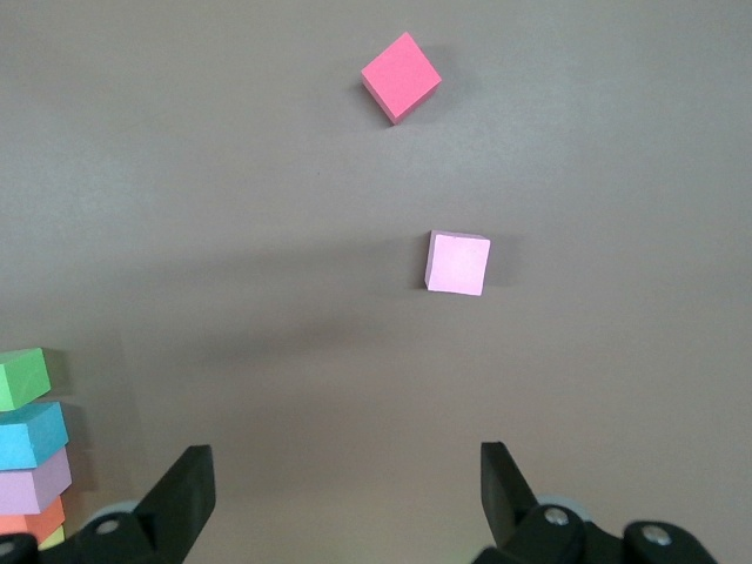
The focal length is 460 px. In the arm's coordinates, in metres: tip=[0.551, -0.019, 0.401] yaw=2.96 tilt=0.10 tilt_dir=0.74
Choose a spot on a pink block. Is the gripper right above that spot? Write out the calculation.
Pink block: at (458, 255)
Spot straight below the gripper: (386, 268)
Error right in the image ≈ 0.080 m
Error up in the image ≈ 0.023 m
Image right, in the arm's axes = (cos(yaw), sin(yaw)) = (cos(2.96), sin(2.96)) = (-0.984, 0.181)
Image up, in the arm's axes = (-sin(yaw), cos(yaw)) = (-0.181, -0.984)
Move = error right × image right + error up × image up = 0.080 × (-0.984, 0.181) + 0.023 × (-0.181, -0.984) = (-0.083, -0.008) m
Goal = tip + move = (0.551, -0.019) + (-0.083, -0.008) = (0.468, -0.027) m
Length of the move = √((-0.083)² + (-0.008)²) = 0.083 m
Lined up (within 0.02 m)? 0.083 ≥ 0.02, so no
